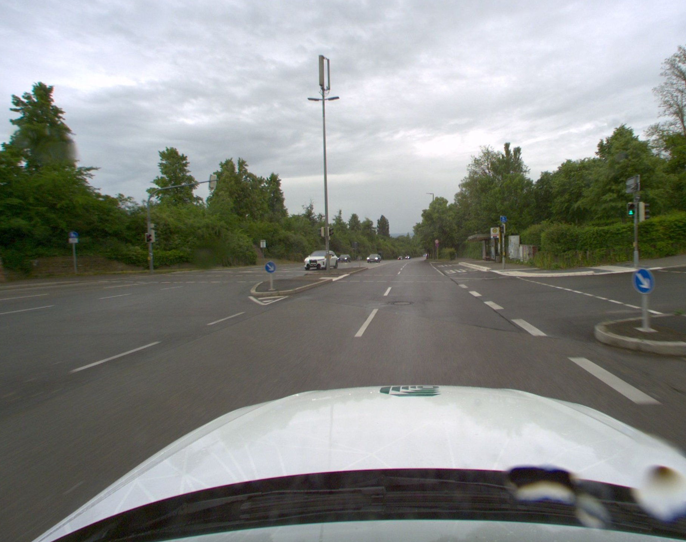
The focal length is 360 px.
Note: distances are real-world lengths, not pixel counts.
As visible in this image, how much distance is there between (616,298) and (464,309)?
161 inches

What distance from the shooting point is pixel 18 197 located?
88.1 feet

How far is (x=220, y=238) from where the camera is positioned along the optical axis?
3785 centimetres

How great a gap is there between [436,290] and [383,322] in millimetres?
6547

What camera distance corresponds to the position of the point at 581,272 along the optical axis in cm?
1517

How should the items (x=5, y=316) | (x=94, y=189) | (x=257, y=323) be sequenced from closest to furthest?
(x=257, y=323), (x=5, y=316), (x=94, y=189)

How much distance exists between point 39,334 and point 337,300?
6.59m

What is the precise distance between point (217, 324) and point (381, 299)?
4893 mm

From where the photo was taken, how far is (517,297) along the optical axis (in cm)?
1039

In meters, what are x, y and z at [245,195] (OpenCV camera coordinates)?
(-11.99, -9.72, 49.00)

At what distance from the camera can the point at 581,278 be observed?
13818mm

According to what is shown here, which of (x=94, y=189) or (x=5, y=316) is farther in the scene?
(x=94, y=189)

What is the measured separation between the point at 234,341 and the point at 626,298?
9374 mm

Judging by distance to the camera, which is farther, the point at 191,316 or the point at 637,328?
the point at 191,316

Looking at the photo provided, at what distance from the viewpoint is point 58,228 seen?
89.0 feet

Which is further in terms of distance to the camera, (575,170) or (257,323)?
(575,170)

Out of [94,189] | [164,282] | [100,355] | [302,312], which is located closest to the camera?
[100,355]

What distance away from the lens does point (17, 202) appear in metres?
25.6

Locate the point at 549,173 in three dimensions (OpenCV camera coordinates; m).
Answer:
(19.00, -8.76, 30.04)

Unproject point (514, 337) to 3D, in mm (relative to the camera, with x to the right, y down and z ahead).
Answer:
(3078, 1172, 6101)

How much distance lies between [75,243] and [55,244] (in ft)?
4.45

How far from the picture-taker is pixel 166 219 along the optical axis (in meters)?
33.7

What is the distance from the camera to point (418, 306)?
982cm
